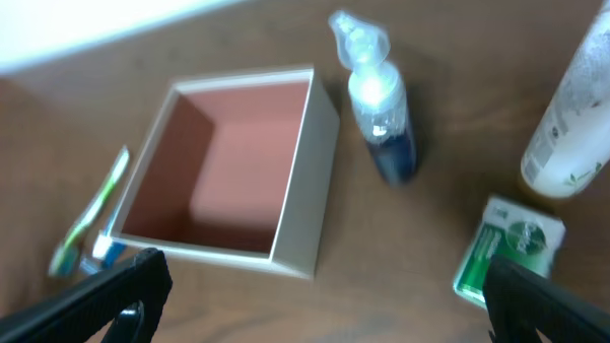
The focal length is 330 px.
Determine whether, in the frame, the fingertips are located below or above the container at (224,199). Below
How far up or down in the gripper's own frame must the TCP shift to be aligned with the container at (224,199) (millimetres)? Down 140 millimetres
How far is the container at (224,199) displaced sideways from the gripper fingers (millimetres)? Left 120 millimetres
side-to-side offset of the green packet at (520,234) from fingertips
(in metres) Right 0.157 metres
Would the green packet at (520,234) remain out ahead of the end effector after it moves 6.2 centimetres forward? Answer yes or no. Yes
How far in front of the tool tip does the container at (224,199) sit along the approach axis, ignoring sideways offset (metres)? 0.272 metres
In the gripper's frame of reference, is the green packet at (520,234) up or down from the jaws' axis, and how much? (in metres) Down 0.092 metres
